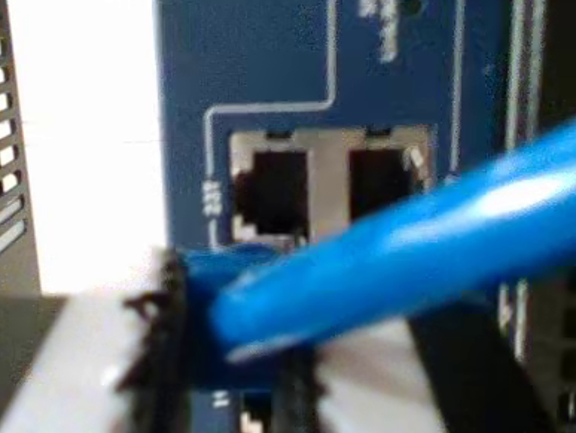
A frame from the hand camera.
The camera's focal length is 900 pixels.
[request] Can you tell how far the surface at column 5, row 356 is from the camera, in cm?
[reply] Maybe 7.9 centimetres.
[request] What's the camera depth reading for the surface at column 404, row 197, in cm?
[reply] Roughly 11.8 centimetres from the viewpoint.
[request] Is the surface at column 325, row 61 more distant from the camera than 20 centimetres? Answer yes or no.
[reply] no
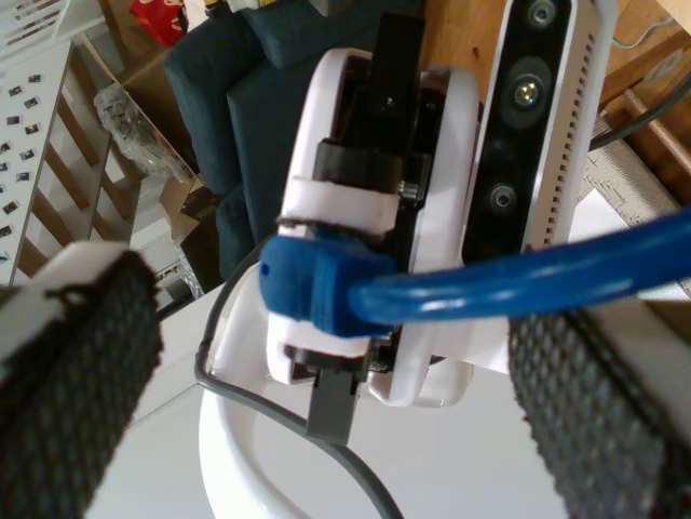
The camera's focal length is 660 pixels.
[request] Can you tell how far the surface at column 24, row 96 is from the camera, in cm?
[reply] Maybe 287.0 centimetres.
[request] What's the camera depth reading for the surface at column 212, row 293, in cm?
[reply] Roughly 129.8 centimetres from the viewpoint.
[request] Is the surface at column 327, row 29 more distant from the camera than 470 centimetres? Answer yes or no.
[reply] no
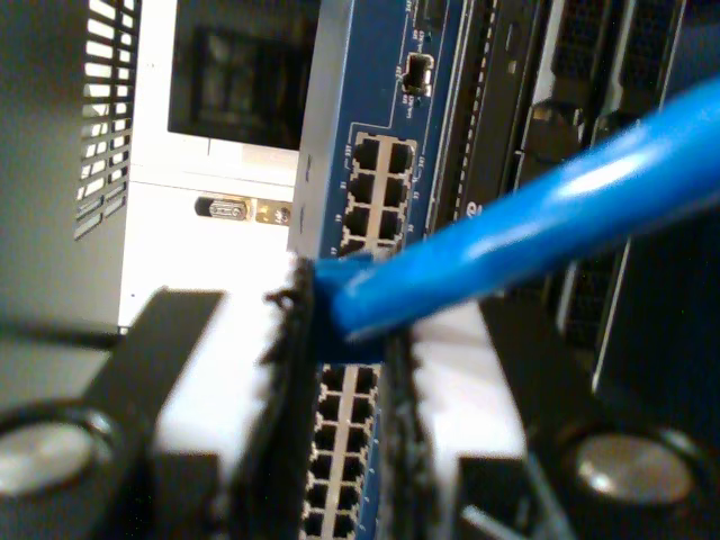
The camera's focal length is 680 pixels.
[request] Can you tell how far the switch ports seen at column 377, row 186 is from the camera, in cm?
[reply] Maybe 28.8 centimetres.
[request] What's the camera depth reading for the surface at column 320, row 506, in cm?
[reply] Roughly 31.8 centimetres from the viewpoint.
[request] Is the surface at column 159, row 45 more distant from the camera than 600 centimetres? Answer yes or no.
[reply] no
